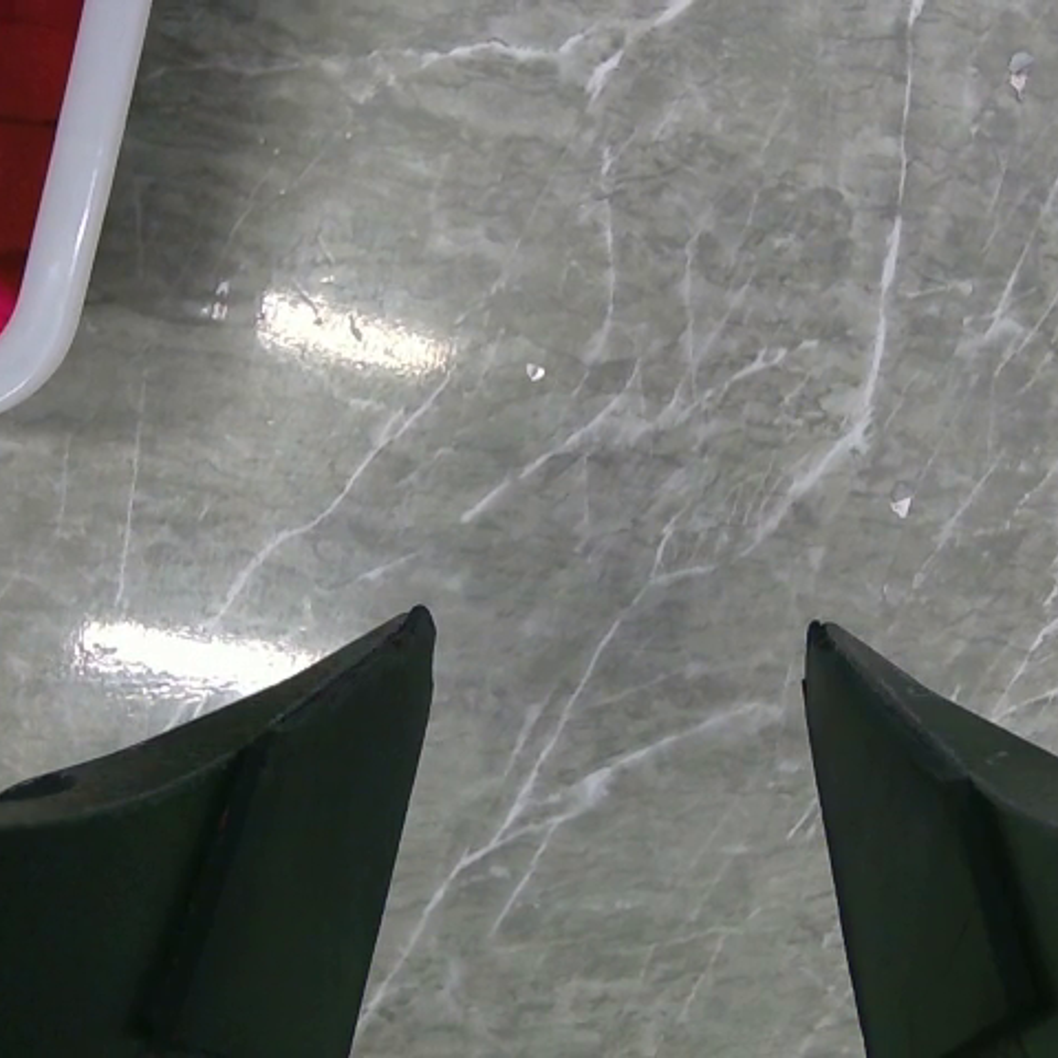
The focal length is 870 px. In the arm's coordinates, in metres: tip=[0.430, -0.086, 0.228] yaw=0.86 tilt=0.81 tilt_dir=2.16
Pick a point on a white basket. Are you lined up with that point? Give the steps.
White basket: pixel (5, 373)
Spot straight below the gripper: (498, 521)
Gap right in the image: about -0.132 m
Gap up in the image: about 0.049 m
Image right, in the arm's axes = (cos(yaw), sin(yaw)) = (cos(0.86), sin(0.86)) = (0.652, 0.758)
Image up, in the arm's axes = (-sin(yaw), cos(yaw)) = (-0.758, 0.652)
Move = gap right * image right + gap up * image up = -0.132 * (0.652, 0.758) + 0.049 * (-0.758, 0.652) = (-0.123, -0.068) m
Target = tip + move = (0.430, -0.086) + (-0.123, -0.068) = (0.307, -0.154) m
Length of the move = sqrt((-0.123)^2 + (-0.068)^2) = 0.141 m
Lined up (within 0.02 m)? 0.141 >= 0.02, so no
